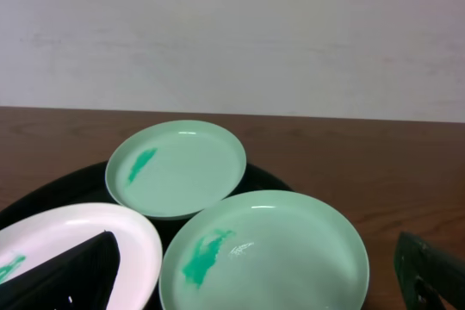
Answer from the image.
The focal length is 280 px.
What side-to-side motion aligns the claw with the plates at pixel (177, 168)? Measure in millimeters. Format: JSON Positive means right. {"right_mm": -105}
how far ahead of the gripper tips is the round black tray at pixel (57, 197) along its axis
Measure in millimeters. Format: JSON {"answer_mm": 220}
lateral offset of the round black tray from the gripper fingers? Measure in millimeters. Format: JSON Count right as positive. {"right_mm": -246}
